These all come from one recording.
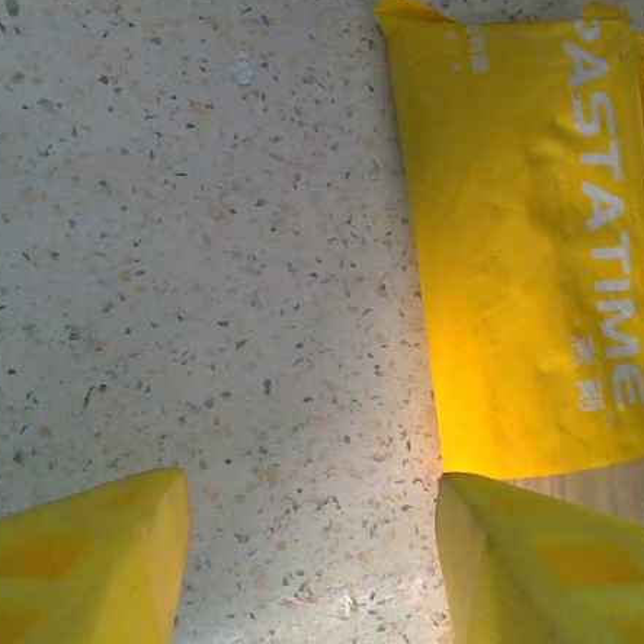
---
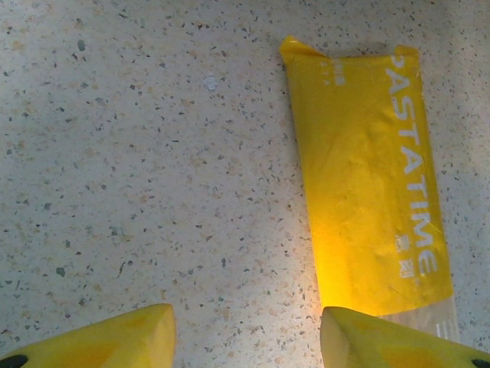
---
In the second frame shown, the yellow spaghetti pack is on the right.
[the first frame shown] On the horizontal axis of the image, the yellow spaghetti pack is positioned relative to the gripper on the right.
